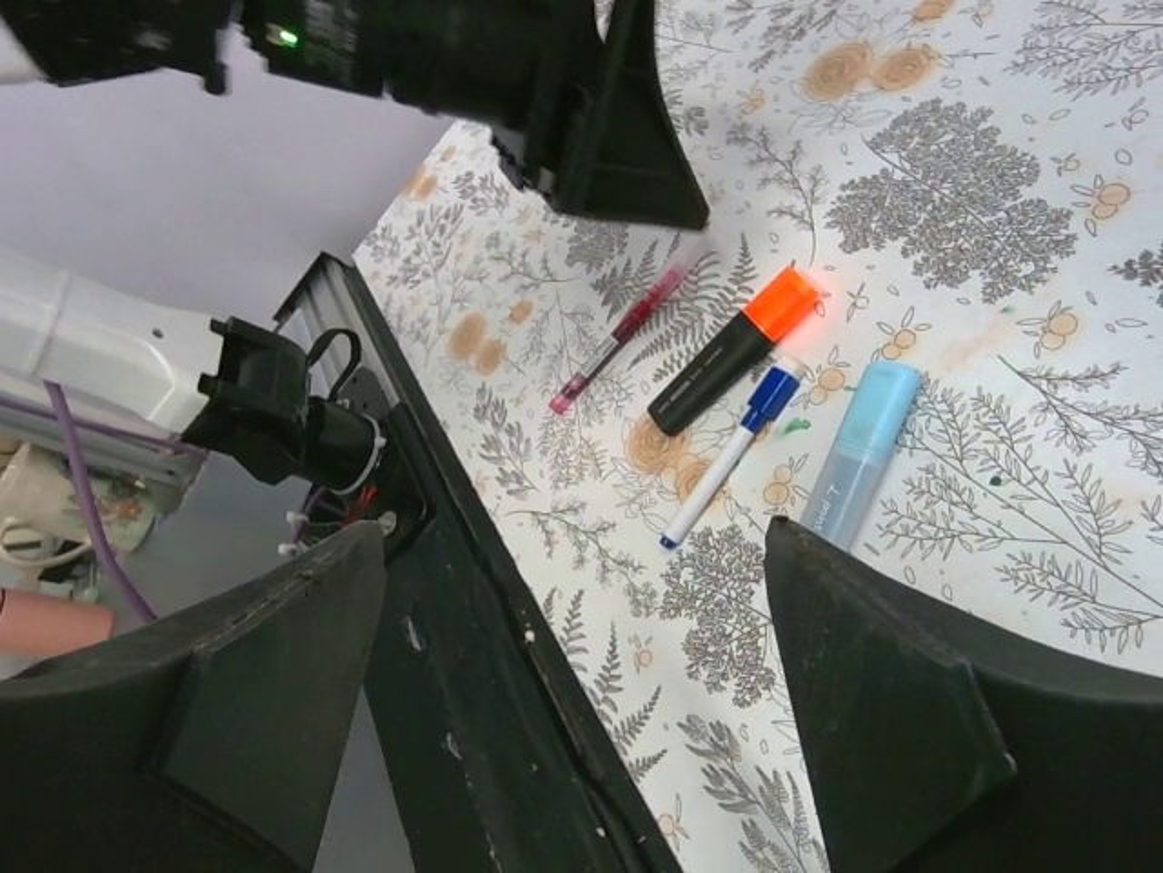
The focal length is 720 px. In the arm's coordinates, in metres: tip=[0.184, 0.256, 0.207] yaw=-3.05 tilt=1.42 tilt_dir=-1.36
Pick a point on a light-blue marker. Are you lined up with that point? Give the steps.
Light-blue marker: at (885, 391)
Going straight down, the gripper lands at: (875, 681)
Error right in the image ~ 0.033 m
Error up in the image ~ 0.111 m
Image right, in the arm's axes = (cos(yaw), sin(yaw)) = (cos(-3.05), sin(-3.05)) = (-0.996, -0.091)
Image up, in the arm's axes = (-sin(yaw), cos(yaw)) = (0.091, -0.996)
Move = error right * image right + error up * image up = 0.033 * (-0.996, -0.091) + 0.111 * (0.091, -0.996) = (-0.023, -0.114) m
New position = tip + move = (0.184, 0.256) + (-0.023, -0.114) = (0.161, 0.142) m
Length of the move = sqrt((-0.023)**2 + (-0.114)**2) = 0.116 m
Lined up (within 0.02 m)? 0.116 >= 0.02, so no
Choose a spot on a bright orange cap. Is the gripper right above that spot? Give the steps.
Bright orange cap: at (789, 299)
Going straight down, the gripper lands at: (875, 681)
Error right in the image ~ 0.000 m
Error up in the image ~ 0.182 m
Image right, in the arm's axes = (cos(yaw), sin(yaw)) = (cos(-3.05), sin(-3.05)) = (-0.996, -0.091)
Image up, in the arm's axes = (-sin(yaw), cos(yaw)) = (0.091, -0.996)
Move = error right * image right + error up * image up = 0.000 * (-0.996, -0.091) + 0.182 * (0.091, -0.996) = (0.017, -0.181) m
New position = tip + move = (0.184, 0.256) + (0.017, -0.181) = (0.201, 0.075) m
Length of the move = sqrt(0.017**2 + (-0.181)**2) = 0.182 m
Lined up (within 0.02 m)? 0.182 >= 0.02, so no
